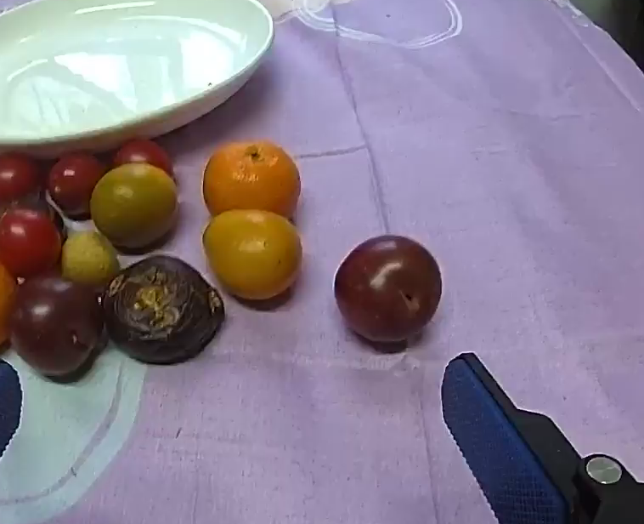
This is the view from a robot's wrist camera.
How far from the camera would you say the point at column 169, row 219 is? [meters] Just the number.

0.225

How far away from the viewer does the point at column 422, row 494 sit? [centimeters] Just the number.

16.7

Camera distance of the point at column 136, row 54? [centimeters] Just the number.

34.8

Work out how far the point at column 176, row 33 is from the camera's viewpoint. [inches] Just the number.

14.6

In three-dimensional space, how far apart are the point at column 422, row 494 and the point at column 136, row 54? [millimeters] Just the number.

341

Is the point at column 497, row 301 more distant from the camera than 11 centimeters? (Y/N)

Y

